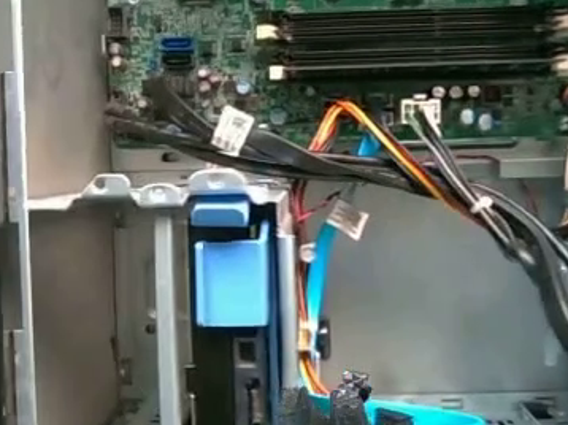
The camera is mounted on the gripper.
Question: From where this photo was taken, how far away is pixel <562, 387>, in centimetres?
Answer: Roughly 35.4 centimetres from the viewpoint.

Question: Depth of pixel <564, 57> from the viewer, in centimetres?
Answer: About 30.1 centimetres from the camera.

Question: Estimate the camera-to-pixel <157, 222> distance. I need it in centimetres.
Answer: Somewhere near 19.6 centimetres.

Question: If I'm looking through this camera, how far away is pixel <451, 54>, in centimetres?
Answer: I'd estimate 31.5 centimetres.

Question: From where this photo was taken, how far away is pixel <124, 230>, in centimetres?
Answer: I'd estimate 35.0 centimetres.

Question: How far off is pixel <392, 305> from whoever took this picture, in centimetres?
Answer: Looks like 35.4 centimetres.

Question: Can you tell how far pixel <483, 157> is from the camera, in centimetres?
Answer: About 33.3 centimetres from the camera.

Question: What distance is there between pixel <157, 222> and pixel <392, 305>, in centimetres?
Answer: Somewhere around 19.3 centimetres.

